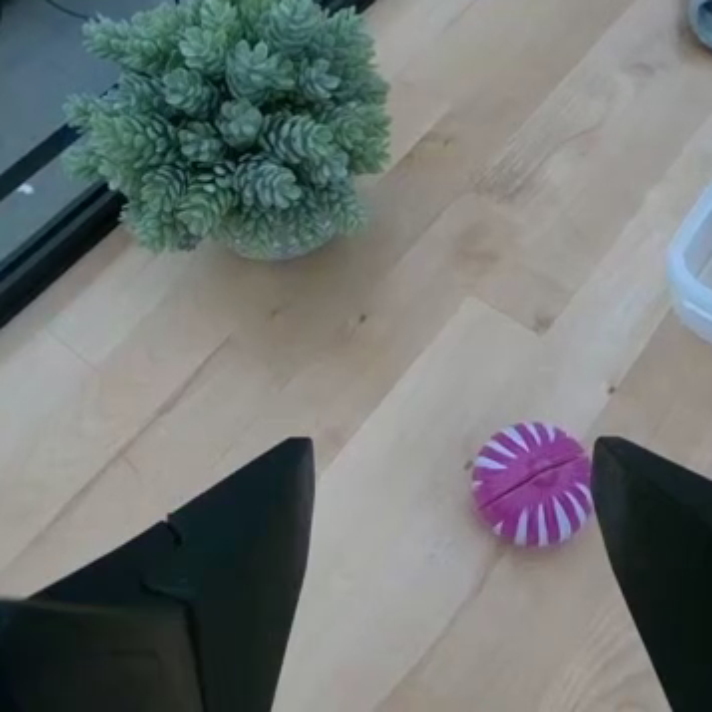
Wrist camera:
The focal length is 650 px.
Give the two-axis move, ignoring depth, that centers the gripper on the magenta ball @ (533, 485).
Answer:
Slide 2 inches to the right and 4 inches down.
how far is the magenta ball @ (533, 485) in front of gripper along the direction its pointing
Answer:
Approximately 6 inches.
